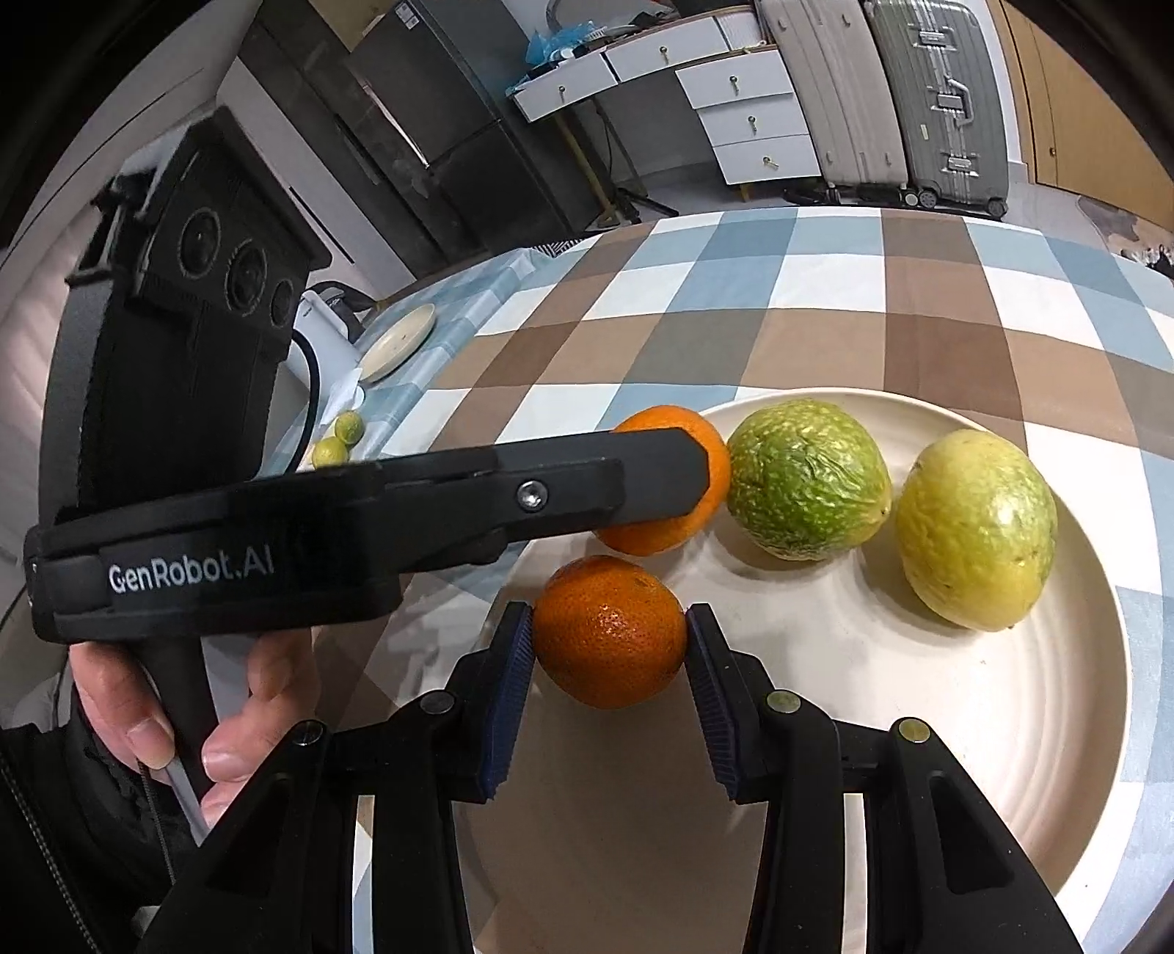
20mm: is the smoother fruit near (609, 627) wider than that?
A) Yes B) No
A
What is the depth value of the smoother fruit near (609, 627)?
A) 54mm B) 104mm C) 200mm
B
